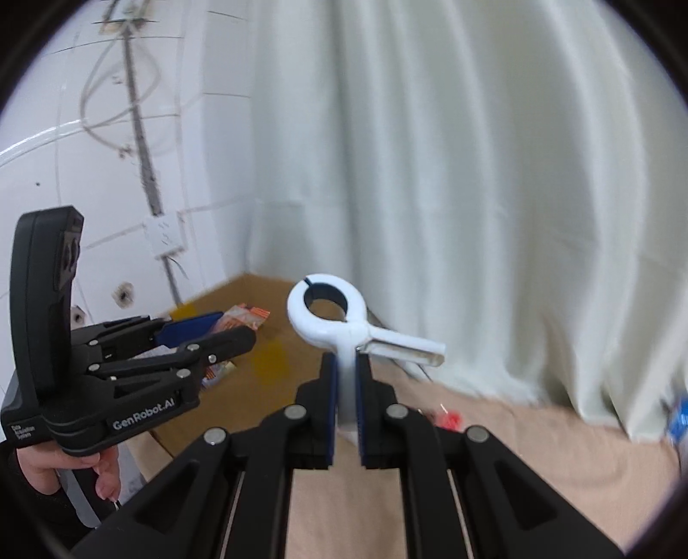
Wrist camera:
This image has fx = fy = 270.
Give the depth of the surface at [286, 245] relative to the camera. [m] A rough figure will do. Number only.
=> 0.41
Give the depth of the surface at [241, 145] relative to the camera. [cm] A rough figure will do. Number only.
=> 45
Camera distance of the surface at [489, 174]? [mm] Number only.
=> 271
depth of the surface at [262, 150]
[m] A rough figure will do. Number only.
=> 0.33
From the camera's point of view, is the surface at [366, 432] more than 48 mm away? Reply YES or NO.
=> YES
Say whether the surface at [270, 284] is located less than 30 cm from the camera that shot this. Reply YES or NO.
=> NO
